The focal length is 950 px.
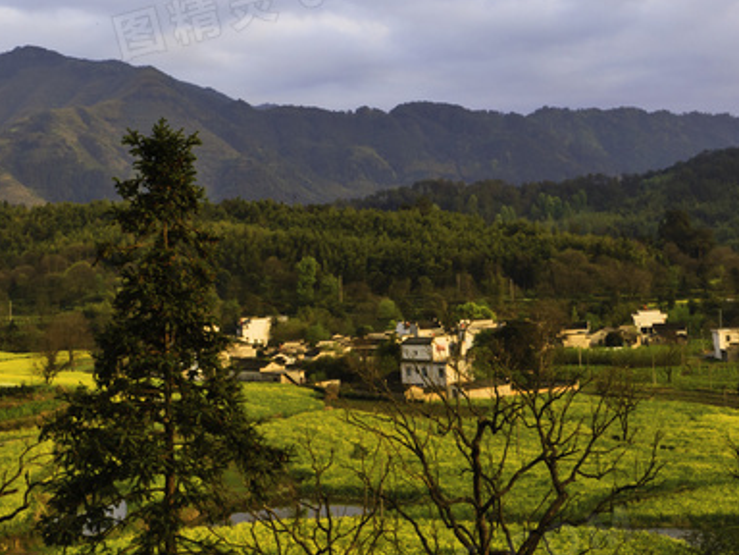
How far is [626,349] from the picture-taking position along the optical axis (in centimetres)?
7809

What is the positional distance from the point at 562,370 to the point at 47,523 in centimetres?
5204

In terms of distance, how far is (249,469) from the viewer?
16485 millimetres

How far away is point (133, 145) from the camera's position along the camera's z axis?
16.3 meters

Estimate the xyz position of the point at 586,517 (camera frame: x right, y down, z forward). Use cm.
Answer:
(753, 826, 3425)

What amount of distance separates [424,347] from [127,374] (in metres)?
56.3

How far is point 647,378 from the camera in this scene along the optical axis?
67.1 metres

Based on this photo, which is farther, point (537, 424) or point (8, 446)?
point (8, 446)

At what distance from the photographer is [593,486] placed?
138 feet

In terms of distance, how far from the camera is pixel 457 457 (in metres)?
46.9

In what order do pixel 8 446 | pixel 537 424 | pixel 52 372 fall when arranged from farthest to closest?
pixel 52 372, pixel 8 446, pixel 537 424

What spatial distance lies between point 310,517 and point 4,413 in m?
31.5

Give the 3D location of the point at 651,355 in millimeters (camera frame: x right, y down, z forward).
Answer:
(21657, 5778, 74622)

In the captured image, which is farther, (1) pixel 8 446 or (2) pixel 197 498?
(1) pixel 8 446

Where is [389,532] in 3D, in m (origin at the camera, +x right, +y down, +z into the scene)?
(0.63, 8.43, 32.65)

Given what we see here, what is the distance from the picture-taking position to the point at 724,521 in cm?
3515

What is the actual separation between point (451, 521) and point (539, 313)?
51831 mm

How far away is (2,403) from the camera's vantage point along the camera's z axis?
66.8 meters

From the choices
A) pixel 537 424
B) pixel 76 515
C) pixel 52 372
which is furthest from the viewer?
pixel 52 372

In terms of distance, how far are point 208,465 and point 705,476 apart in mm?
29730

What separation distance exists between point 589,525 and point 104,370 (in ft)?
72.2

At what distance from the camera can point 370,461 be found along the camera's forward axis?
141ft

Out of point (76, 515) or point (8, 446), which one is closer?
point (76, 515)
